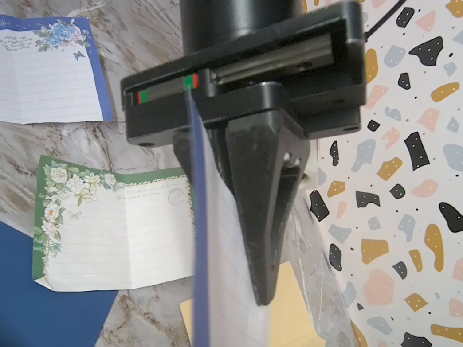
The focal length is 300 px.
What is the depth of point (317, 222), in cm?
61.0
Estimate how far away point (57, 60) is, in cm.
32.7
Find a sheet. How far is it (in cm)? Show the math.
Pixel: (111, 221)
Edges: (112, 288), (116, 173)
Span in pixels = sqrt((116 - 112)^2 + (288 - 173)^2) = 115 px
Actual span: about 12.0 cm
Distance = focal length * actual span / span in pixels = 300 * 12.0 / 115 = 31.3 cm
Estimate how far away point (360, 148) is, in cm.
53.7
